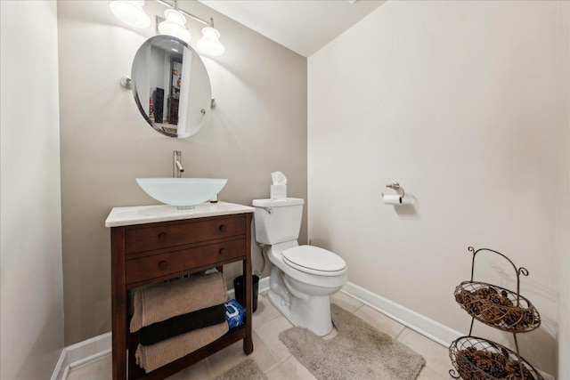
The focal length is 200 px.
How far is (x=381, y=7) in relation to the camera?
145 centimetres

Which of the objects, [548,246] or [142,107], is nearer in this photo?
[548,246]

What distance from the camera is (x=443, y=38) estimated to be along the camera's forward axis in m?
1.19

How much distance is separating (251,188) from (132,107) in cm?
92

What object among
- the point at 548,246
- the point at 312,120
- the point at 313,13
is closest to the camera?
the point at 548,246

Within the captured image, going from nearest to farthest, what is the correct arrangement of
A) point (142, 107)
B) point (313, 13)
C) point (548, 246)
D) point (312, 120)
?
point (548, 246) → point (142, 107) → point (313, 13) → point (312, 120)

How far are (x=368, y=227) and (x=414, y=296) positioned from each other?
20.5 inches

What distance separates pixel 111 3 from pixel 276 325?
6.87ft

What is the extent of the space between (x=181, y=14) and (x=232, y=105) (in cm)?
58

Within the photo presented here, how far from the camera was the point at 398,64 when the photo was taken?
1387mm

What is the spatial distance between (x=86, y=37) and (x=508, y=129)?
2187 mm

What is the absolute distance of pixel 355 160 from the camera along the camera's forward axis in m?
1.66

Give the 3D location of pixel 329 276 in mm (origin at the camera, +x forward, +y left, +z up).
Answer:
(1165, -252, -493)

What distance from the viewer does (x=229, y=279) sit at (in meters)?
1.57

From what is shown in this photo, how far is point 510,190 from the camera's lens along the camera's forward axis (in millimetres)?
1002

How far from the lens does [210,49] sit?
4.56ft

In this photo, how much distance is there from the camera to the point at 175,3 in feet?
4.00

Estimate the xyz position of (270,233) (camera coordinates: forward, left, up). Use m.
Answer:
(1.53, 0.11, -0.33)

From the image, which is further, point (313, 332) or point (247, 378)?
point (313, 332)

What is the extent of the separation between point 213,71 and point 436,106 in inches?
58.8

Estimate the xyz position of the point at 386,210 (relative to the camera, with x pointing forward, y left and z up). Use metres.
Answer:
(1.48, -0.73, -0.15)

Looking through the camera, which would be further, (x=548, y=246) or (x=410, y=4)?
(x=410, y=4)

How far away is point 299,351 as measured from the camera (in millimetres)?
1146
